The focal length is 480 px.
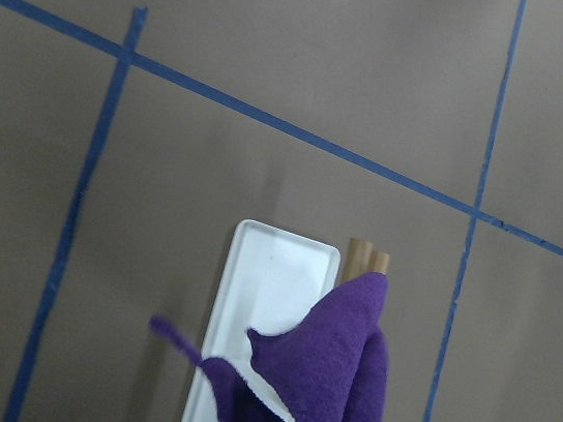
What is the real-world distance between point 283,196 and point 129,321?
168mm

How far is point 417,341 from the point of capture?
0.52m

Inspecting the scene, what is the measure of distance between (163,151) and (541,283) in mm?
505

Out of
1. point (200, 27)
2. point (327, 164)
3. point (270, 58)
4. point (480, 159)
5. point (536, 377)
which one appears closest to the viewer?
point (200, 27)

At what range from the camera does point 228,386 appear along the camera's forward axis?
198 millimetres

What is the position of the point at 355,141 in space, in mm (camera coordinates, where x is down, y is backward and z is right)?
(-69, -473, 73)

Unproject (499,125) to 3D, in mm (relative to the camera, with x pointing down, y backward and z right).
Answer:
(-101, -569, 258)

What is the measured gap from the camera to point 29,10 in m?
0.34

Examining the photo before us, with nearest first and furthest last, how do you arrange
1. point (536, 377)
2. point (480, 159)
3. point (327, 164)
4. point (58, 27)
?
1. point (58, 27)
2. point (327, 164)
3. point (480, 159)
4. point (536, 377)

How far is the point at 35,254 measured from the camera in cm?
34.6

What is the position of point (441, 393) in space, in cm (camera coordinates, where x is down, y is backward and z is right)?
(20.5, -53.7, 17.9)

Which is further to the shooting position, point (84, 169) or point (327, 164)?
point (327, 164)

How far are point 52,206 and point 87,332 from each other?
3.87 inches

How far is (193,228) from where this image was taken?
0.40 m

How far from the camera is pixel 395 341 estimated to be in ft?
1.65

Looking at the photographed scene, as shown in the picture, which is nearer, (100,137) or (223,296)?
(100,137)

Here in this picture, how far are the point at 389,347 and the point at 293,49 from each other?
313 mm

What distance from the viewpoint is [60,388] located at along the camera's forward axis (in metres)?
0.36

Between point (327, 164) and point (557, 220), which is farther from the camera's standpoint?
point (557, 220)

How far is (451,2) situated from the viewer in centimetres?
52.7

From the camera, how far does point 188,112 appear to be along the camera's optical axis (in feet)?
1.30

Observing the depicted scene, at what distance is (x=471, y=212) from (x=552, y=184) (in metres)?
0.15

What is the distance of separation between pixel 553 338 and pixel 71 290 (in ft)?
1.93
